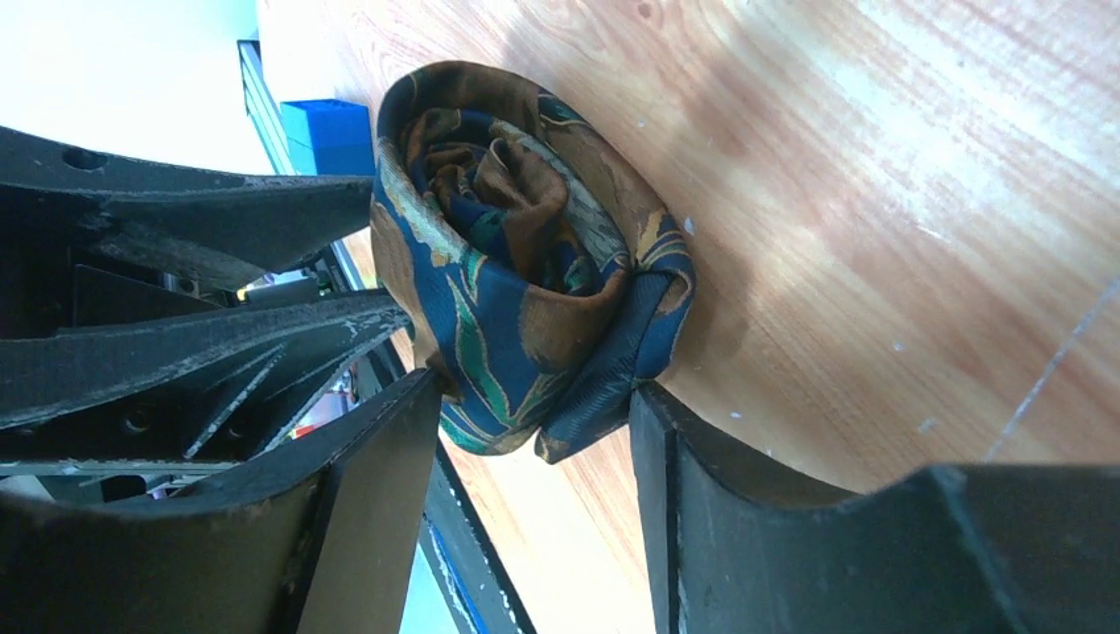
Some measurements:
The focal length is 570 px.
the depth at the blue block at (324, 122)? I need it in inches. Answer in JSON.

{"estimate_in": 11.4}

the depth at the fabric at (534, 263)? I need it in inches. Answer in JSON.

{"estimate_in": 5.4}

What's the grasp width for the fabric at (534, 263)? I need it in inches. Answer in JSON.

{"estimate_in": 2.6}

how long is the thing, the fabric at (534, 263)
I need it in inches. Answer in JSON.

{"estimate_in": 4.2}

